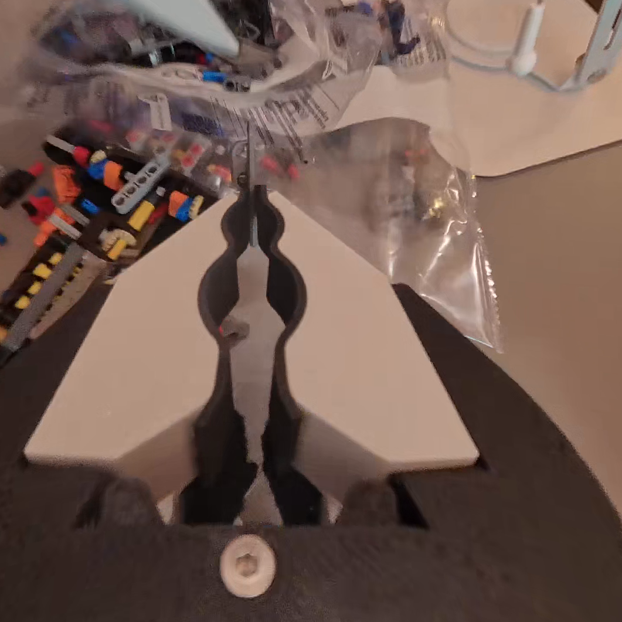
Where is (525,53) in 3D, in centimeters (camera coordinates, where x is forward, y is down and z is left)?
(17.9, -10.0, -8.0)

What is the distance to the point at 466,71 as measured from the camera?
309 millimetres

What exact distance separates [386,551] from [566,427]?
21.7cm

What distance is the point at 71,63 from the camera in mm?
227

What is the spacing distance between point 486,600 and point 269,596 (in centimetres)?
2.2

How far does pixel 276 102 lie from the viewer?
9.62 inches

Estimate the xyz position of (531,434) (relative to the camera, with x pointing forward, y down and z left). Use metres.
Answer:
(0.075, 0.016, -0.030)

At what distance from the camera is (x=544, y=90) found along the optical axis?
31.0 centimetres

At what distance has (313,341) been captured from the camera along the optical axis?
0.08 metres

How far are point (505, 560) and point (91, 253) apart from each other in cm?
20.9

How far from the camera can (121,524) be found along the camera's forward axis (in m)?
0.06

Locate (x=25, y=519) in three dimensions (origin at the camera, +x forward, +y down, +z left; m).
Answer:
(0.057, 0.024, 0.035)

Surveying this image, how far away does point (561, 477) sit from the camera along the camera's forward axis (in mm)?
71

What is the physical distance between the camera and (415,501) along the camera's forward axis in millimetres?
66

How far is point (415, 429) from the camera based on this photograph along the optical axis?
74 millimetres
